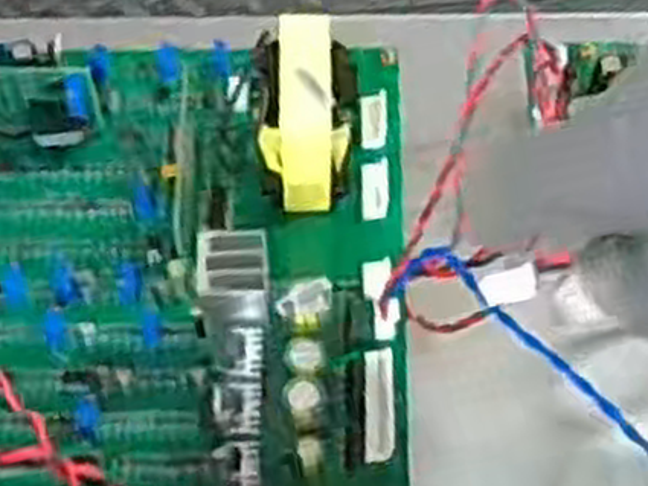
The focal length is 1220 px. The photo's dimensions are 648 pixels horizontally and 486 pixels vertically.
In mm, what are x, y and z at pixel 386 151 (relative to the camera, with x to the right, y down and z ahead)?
(21, -31, 425)

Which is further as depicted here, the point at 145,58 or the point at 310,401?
the point at 145,58

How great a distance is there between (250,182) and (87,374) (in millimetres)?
86

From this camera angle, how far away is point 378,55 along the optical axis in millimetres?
442

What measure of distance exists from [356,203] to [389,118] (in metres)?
0.035

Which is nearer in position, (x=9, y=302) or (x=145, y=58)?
(x=9, y=302)

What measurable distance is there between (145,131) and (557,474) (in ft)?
0.602

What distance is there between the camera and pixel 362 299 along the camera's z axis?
398mm

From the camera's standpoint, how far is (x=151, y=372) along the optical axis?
0.388m

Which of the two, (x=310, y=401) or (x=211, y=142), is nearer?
(x=310, y=401)

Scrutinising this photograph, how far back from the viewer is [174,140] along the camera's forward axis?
430mm

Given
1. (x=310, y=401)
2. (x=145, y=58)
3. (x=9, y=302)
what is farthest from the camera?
(x=145, y=58)

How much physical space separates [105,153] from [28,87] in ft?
0.111

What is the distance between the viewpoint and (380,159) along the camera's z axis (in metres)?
0.422

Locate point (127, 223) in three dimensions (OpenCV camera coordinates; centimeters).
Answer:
(-6.6, -0.6, 41.2)

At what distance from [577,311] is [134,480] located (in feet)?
0.479

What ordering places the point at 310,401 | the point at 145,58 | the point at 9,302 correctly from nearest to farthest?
the point at 310,401, the point at 9,302, the point at 145,58

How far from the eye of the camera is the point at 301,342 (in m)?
0.370

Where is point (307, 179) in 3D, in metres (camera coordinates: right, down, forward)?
(-0.005, -0.020, 0.389)

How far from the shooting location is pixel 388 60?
1.453ft

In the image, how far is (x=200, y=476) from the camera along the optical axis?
1.214 ft

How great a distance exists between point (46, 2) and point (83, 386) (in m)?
0.702

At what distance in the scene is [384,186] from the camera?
1.367 feet
